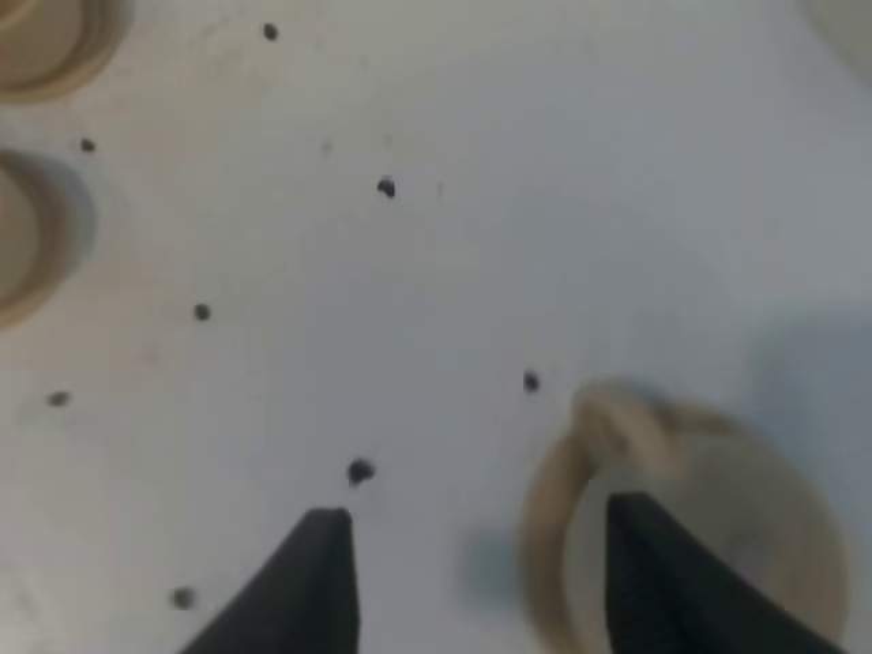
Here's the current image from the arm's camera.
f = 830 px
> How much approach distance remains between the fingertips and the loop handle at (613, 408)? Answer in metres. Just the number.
0.17
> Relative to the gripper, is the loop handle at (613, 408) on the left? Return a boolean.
false
